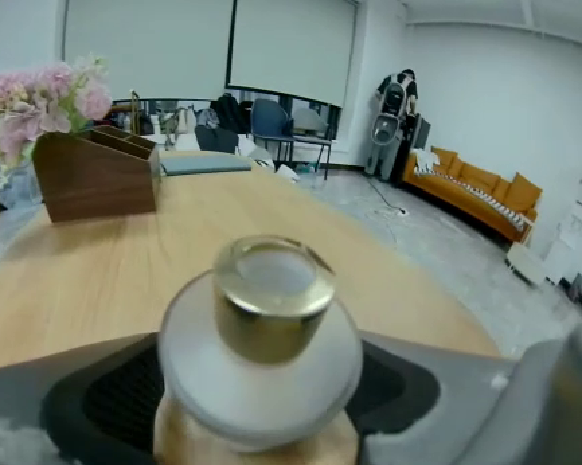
Say the depth of point (x=339, y=122). (Unit: m) A rough figure will do.

2.7 m

Along the viewing direction, how far away is point (x=77, y=112)? (Unit: m) A rough figure will do.

0.1 m

Can you see whether point (x=269, y=143) or point (x=175, y=129) is farther from the camera?

point (x=269, y=143)

Would you say point (x=207, y=113) sits under 4.2 m away from the camera? Return a boolean.

true

What depth does the camera see point (x=170, y=83) at? (Unit: m) A rough figure will do.

1.4 m

